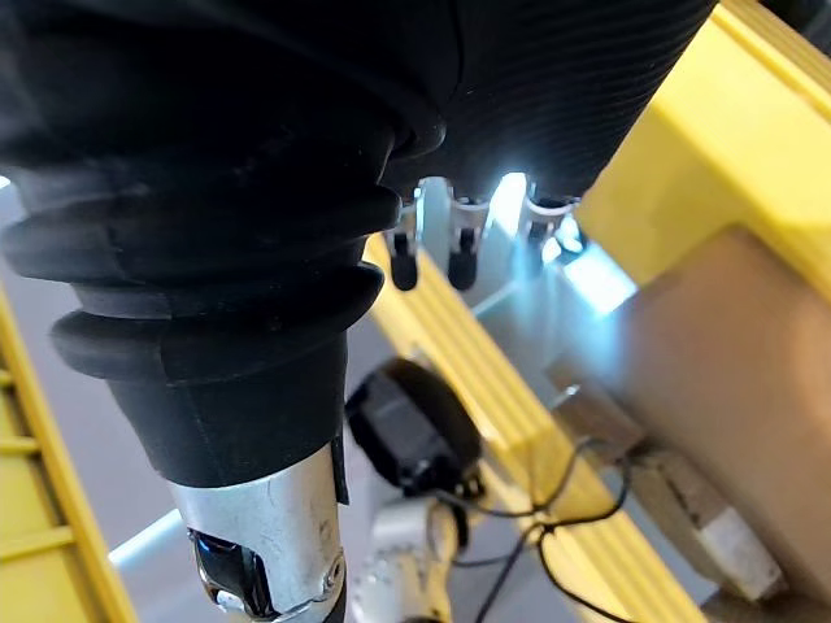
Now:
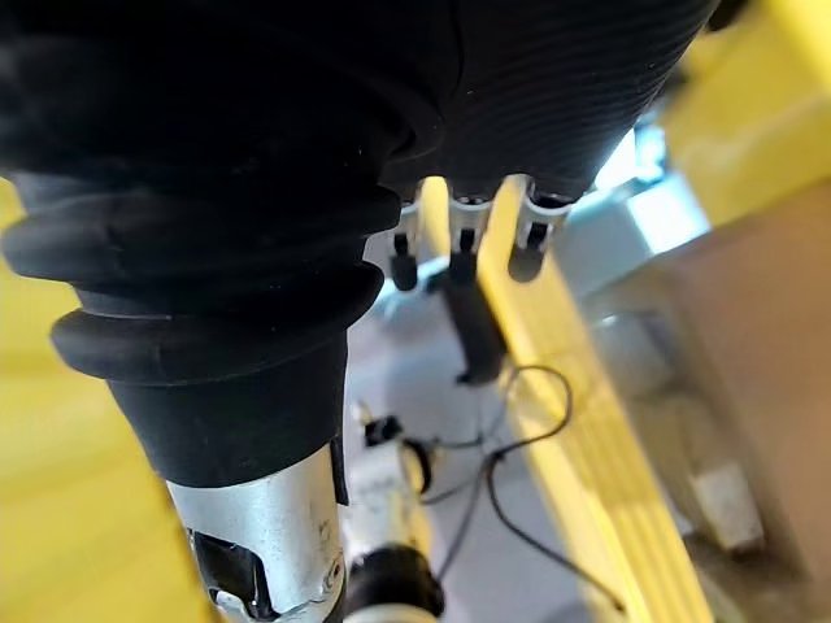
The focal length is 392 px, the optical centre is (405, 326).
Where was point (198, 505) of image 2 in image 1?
on the gripper
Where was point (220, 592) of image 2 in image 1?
on the gripper
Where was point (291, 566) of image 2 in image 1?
on the gripper
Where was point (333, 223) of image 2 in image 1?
on the gripper
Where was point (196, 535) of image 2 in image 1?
on the gripper
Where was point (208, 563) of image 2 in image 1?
on the gripper
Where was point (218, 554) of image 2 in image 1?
on the gripper
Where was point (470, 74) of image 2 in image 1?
on the gripper
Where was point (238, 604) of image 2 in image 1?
on the gripper
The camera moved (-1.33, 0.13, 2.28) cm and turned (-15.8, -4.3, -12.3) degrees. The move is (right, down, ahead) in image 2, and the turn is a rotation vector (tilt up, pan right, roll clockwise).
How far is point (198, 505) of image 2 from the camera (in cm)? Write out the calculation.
In image 1: it moves with the camera, so can't triangulate
Estimated depth ≈ 8.3 cm
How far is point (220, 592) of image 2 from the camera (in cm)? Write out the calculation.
In image 1: it moves with the camera, so can't triangulate
Estimated depth ≈ 9.7 cm
